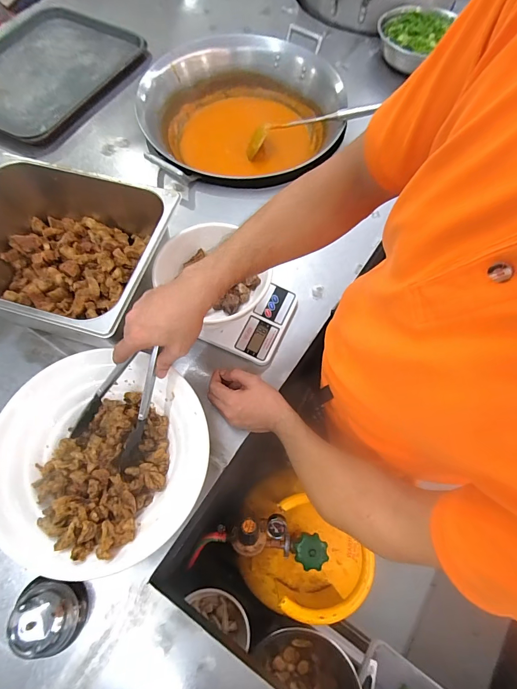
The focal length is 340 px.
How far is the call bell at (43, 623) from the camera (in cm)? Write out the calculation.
Edge pixels: (8, 619), (87, 619)
True span ≈ 10.1 cm
Span in the image = 87 − 8 = 79 px
Depth = focal length × true span / span in the image = 340 × 10.1 / 79 = 43.5 cm
